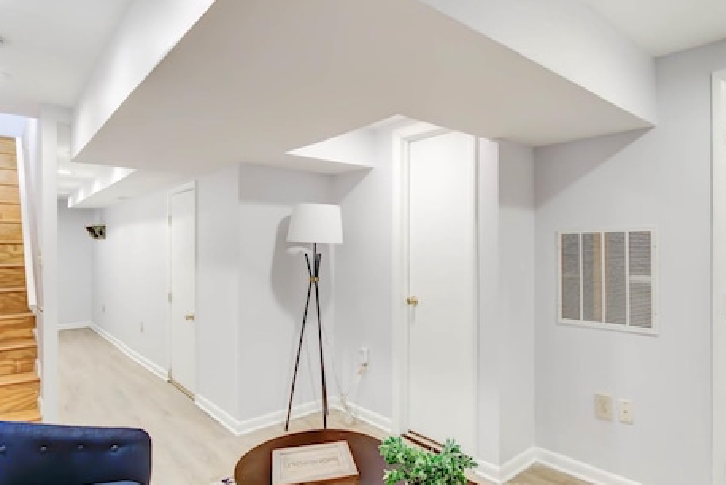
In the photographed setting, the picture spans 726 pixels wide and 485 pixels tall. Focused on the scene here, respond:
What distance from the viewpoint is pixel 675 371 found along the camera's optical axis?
2.04 m

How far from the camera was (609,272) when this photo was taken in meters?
2.30

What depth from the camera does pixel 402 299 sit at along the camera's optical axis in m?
3.13

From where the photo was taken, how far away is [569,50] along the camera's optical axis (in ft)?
5.34

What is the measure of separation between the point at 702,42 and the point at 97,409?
4.85m

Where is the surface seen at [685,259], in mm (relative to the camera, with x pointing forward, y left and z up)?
(2020, -1547, -84)

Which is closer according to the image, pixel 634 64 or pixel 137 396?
pixel 634 64

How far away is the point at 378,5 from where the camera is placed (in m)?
1.19

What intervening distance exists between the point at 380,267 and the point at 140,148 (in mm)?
1710

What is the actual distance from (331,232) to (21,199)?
11.0ft

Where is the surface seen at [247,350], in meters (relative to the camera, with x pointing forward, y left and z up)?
(3.36, 0.84, -0.80)

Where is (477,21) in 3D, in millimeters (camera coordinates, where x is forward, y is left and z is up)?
(1294, -333, 629)

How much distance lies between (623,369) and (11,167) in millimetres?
5845

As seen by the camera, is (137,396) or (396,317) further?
(137,396)

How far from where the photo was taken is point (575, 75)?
1651 mm

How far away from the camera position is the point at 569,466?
2.44m

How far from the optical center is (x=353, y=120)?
2.22 m

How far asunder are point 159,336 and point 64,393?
0.97m

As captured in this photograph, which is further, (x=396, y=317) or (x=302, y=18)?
(x=396, y=317)

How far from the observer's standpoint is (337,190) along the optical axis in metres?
3.75

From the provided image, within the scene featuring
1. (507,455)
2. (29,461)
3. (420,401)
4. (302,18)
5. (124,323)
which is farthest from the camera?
(124,323)

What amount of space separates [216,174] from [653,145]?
3.02m

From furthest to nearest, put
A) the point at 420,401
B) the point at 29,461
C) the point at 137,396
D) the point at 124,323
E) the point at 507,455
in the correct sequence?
the point at 124,323 > the point at 137,396 > the point at 420,401 > the point at 507,455 > the point at 29,461
